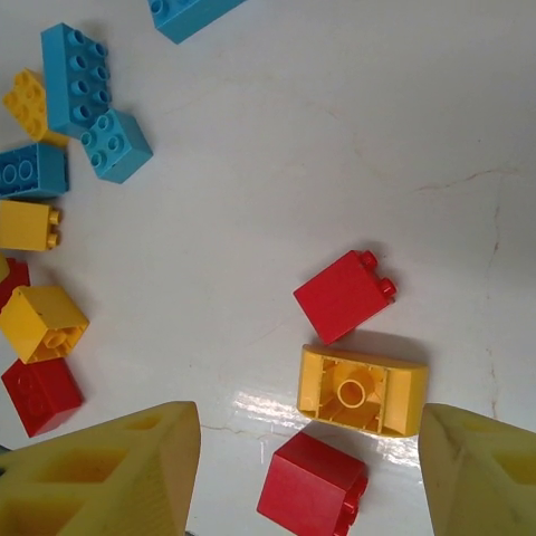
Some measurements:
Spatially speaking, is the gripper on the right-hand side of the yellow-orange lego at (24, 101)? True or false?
True

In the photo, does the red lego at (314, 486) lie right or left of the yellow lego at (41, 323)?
Right

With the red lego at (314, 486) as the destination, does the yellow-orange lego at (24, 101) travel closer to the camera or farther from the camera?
Closer

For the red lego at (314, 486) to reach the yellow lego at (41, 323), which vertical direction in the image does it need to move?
Up

